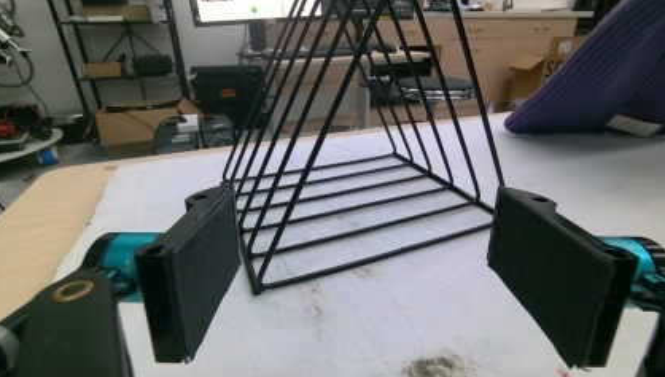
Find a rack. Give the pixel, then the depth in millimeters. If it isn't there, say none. (360, 158), 388 mm
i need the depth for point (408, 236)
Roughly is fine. 249 mm.
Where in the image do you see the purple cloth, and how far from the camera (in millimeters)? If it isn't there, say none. (605, 73), 370 mm
